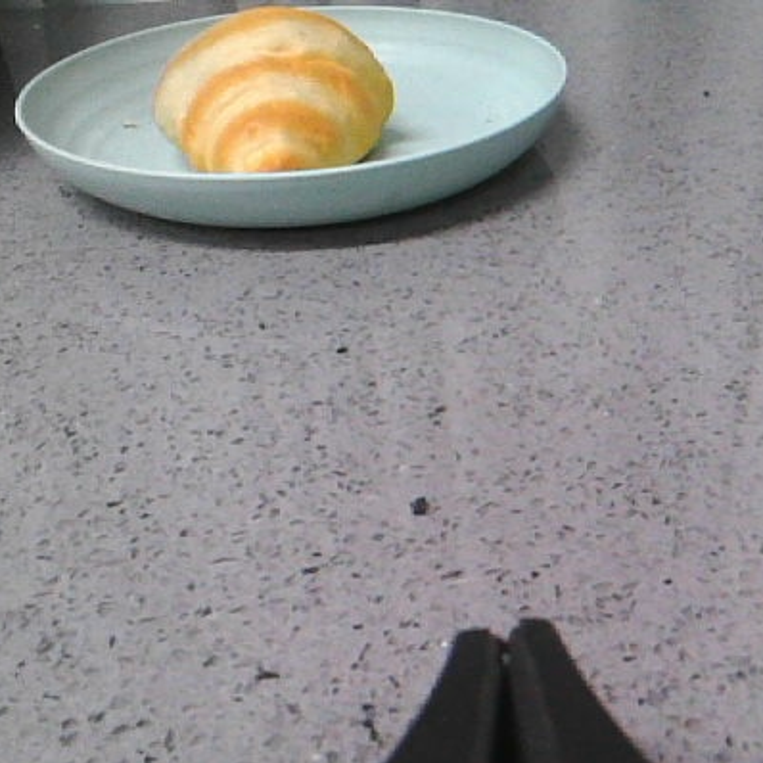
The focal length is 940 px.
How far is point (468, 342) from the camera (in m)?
0.257
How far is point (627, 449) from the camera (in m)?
0.218
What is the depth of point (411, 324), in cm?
26.5
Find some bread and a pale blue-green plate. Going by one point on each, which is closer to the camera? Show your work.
Bread: pixel (275, 91), depth: about 31.4 cm
Pale blue-green plate: pixel (468, 98), depth: about 40.2 cm
Compare the depths: 31.4 < 40.2
Closer: bread
